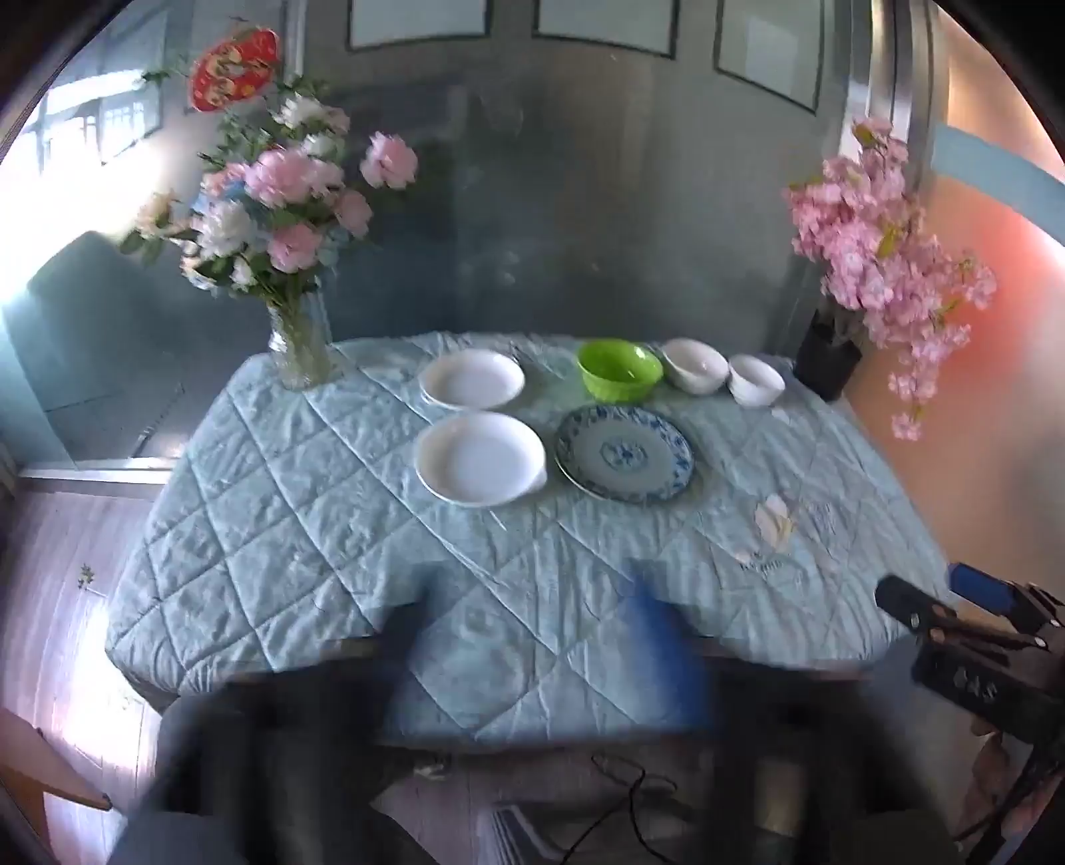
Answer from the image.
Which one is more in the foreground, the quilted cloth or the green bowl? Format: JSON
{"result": "quilted cloth"}
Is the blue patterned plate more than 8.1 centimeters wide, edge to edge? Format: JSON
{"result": true}
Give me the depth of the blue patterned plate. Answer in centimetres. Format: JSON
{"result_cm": 51.1}
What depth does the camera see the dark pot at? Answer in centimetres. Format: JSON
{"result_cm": 60.2}
